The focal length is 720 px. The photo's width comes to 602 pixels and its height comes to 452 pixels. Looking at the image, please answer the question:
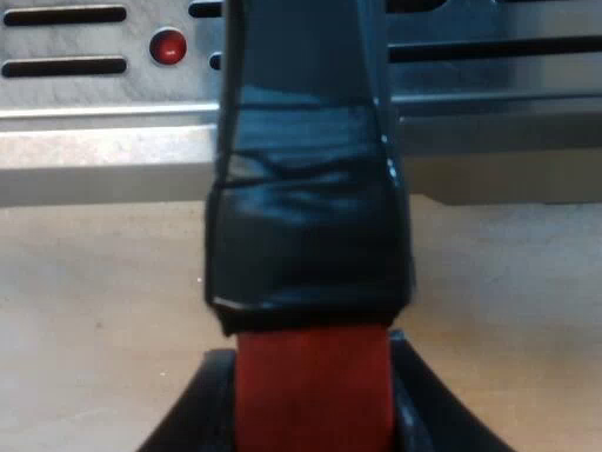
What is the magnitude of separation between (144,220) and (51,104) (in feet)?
0.208

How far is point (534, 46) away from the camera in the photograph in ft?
0.671

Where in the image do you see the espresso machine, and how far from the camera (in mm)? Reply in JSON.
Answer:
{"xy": [46, 159], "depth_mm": 210}

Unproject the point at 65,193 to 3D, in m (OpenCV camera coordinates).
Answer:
(-0.074, -0.010, 0.227)

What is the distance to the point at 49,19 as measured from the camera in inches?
8.30

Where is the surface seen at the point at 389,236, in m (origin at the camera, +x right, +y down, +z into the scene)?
(0.011, 0.001, 0.091)

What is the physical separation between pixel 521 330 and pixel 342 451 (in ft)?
0.578

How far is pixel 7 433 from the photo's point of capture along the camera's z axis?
0.250 meters

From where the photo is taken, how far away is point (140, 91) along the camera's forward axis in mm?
207

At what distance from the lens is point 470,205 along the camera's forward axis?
0.256 m

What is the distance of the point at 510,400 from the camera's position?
24.7 cm

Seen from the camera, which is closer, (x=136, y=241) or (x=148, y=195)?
(x=148, y=195)

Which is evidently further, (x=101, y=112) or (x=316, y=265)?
(x=101, y=112)

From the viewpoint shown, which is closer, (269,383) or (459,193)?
(269,383)

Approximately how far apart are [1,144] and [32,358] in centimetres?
8.4

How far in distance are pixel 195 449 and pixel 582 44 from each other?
6.76 inches

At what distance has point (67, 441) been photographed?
249 millimetres

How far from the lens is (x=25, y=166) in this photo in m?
0.211
